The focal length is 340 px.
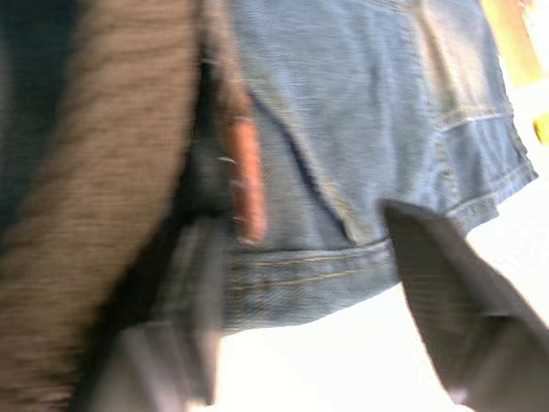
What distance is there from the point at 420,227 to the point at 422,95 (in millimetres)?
191

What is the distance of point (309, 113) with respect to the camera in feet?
0.487

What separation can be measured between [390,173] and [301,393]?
116 millimetres

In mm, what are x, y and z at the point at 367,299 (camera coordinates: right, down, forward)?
(42, 43, 153)

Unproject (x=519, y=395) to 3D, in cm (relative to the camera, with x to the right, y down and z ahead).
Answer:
(4.5, 3.5, 6.1)

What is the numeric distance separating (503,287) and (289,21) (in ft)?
0.464

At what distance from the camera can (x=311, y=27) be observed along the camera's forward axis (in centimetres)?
16.8

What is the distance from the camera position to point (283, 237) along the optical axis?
11.8 centimetres

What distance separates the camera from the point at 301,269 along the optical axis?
0.122 meters

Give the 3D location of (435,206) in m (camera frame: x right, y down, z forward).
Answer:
(0.100, 0.001, 0.209)

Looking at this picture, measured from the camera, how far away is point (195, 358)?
64 millimetres

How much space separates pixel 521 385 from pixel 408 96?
19.6cm

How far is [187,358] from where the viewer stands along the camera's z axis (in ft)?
0.206

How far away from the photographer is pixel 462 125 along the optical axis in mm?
276

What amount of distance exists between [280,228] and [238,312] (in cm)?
3.2

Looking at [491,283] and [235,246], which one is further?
[235,246]

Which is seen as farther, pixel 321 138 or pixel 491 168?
pixel 491 168

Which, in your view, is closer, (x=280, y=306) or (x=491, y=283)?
(x=491, y=283)

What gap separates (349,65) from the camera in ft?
0.599

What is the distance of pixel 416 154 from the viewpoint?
208 mm

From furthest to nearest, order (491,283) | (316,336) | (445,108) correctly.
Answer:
(445,108)
(316,336)
(491,283)

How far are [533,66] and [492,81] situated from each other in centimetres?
12.5

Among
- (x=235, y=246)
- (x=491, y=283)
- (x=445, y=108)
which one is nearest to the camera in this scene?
(x=491, y=283)
